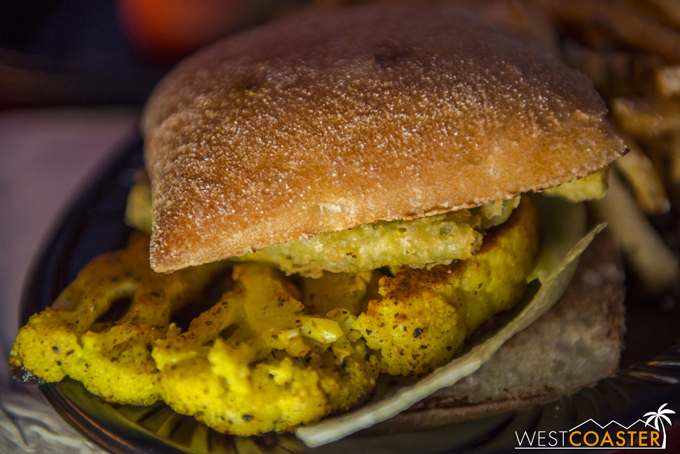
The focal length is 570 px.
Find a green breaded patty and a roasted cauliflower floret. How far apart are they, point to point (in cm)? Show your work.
Green breaded patty: pixel (389, 244), depth ≈ 12.8 cm
Roasted cauliflower floret: pixel (262, 361), depth ≈ 12.6 cm
Gap in the image plane ≈ 3.8 cm
Depth gap = 12.8 − 12.6 = 0.2 cm
Total distance = √(gap in the image plane² + depth gap²) = √(3.8² + 0.2²) = 3.8 cm
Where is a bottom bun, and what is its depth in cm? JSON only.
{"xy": [540, 353], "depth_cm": 13.9}
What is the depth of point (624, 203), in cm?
16.0
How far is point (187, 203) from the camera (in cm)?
12.6
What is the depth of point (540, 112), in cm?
12.5
